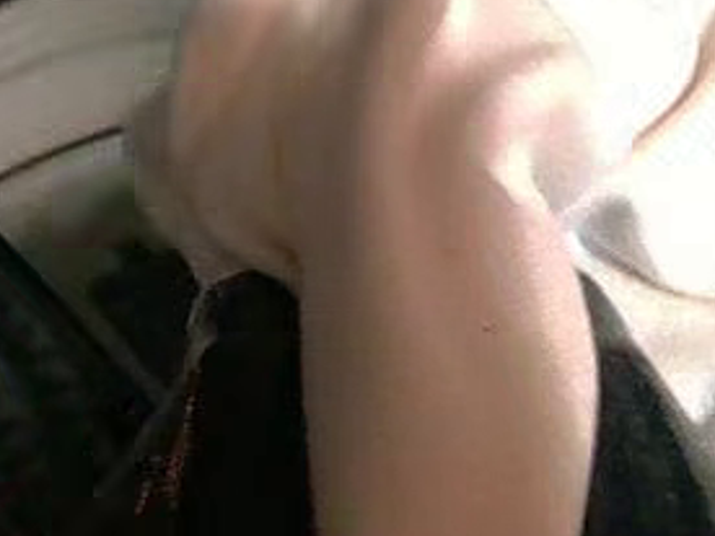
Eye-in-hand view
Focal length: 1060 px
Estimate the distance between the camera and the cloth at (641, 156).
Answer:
Close to 98 mm.
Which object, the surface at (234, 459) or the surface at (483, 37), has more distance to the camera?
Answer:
Looks like the surface at (483, 37).
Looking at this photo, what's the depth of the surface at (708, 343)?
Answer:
100 mm or so.
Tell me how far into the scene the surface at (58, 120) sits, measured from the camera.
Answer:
Approximately 388 mm.
